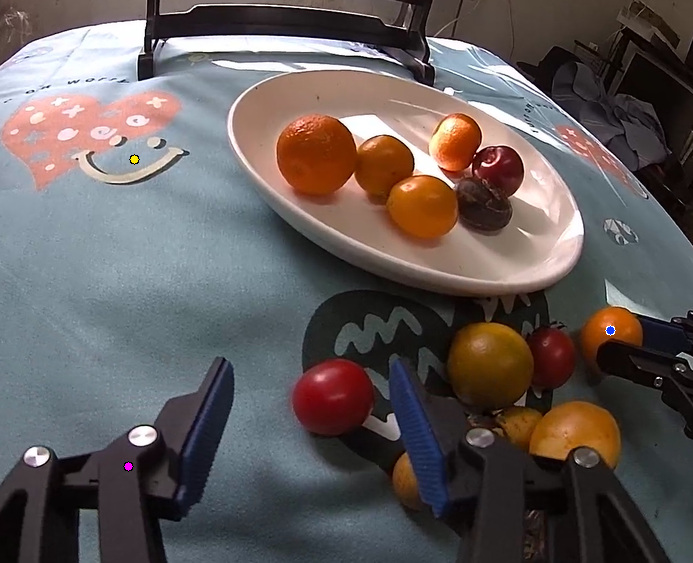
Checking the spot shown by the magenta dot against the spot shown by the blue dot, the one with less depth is the spot shown by the magenta dot.
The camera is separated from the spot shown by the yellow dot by 20.8 centimetres.
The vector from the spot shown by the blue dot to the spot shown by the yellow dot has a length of 30.4 centimetres.
